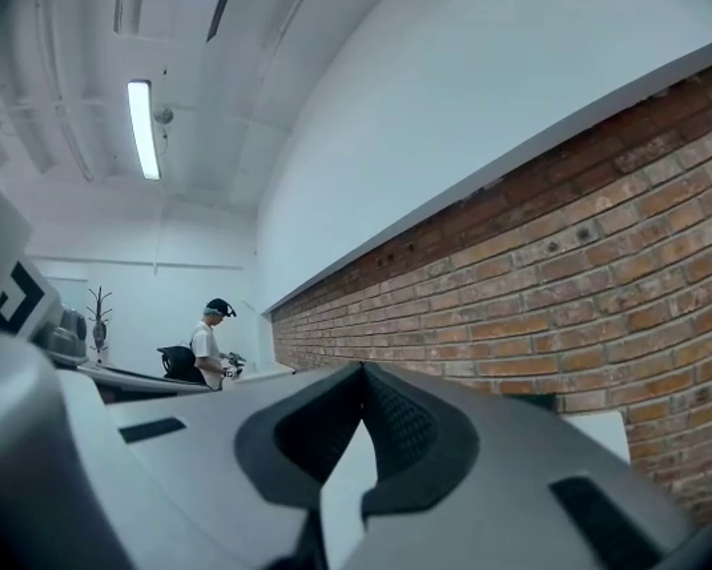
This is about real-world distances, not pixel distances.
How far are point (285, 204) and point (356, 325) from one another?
134.2cm

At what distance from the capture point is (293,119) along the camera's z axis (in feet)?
5.496

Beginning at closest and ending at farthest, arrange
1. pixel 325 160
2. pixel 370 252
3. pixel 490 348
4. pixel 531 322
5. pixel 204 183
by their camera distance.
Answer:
pixel 531 322 → pixel 490 348 → pixel 370 252 → pixel 325 160 → pixel 204 183

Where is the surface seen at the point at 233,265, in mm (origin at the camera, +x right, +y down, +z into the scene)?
(-1887, -269, 2829)

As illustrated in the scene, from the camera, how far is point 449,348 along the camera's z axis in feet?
2.126

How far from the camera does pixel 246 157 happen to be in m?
2.066

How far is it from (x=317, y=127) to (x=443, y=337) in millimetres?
1581

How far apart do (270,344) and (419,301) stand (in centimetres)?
264.0

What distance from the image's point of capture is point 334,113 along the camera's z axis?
1008mm

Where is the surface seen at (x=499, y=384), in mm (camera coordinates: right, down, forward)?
(425, 307, 499)

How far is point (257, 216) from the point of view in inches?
125.56

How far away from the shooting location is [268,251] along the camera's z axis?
2287 millimetres

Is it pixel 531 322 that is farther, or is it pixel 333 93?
pixel 333 93

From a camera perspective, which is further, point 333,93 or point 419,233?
point 333,93

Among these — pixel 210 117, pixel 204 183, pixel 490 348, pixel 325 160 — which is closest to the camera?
pixel 490 348

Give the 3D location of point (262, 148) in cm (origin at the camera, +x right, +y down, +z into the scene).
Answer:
(-113.7, -161.0, 197.5)

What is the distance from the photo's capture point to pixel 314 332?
1.563m

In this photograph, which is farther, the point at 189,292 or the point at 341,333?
the point at 189,292

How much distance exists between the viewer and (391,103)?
24.36 inches

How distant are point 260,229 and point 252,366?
1959 mm

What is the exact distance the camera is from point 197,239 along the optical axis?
102.49 inches

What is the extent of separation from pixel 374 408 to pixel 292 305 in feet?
6.609

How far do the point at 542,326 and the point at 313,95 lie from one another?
7.372ft
